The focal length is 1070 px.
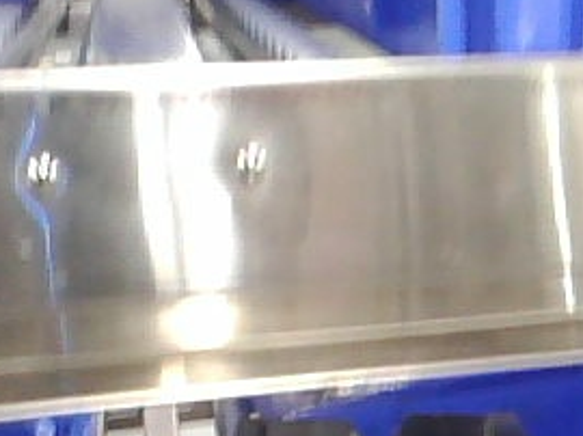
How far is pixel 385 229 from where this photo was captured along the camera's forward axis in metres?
0.322

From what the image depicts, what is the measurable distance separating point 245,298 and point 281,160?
0.044 metres

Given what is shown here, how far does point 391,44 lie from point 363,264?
0.164 m

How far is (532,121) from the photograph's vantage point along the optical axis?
321mm

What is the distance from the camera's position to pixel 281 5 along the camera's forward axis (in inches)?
28.60

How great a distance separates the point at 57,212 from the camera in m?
0.302

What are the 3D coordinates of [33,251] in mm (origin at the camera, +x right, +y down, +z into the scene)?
(-72, 9, 304)

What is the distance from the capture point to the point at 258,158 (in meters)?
0.308

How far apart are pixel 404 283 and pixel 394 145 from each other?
45 mm

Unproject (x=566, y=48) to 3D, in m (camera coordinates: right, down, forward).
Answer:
(0.089, -0.055, 0.340)

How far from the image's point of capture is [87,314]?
1.028 ft

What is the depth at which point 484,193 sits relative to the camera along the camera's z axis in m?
0.325

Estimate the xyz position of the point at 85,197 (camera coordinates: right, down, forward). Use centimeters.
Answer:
(-5.7, -0.6, 30.2)

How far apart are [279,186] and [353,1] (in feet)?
0.813

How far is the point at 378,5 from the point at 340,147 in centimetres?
17.9

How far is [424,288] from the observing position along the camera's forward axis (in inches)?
13.02

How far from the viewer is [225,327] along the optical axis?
1.058ft

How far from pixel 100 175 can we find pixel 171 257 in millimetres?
32
